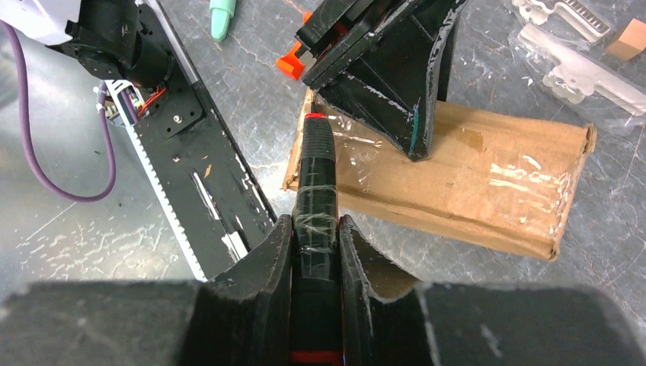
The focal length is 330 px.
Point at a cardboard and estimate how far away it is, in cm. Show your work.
Pixel: (485, 194)
Edge pixels: (437, 233), (458, 105)
Size in pixels = √((458 − 437)² + (233 − 105)²) = 130 px
Physical size ≈ 7.9 cm
Distance = focal length × physical size / size in pixels = 330 × 7.9 / 130 = 20.1 cm
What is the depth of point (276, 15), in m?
0.433
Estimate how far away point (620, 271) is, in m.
0.332
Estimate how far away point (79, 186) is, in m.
0.475
